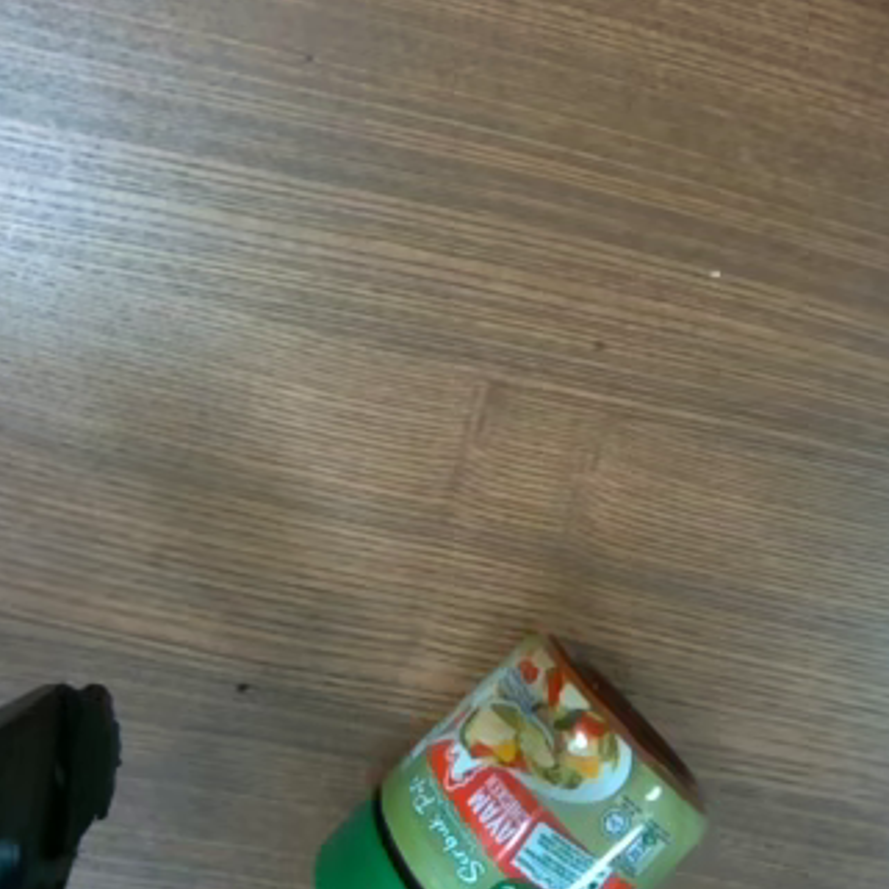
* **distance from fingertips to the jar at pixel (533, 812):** 0.12 m
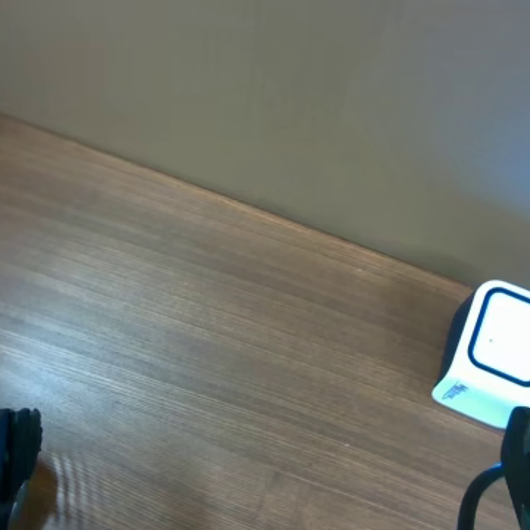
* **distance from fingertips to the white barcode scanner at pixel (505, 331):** 0.44 m
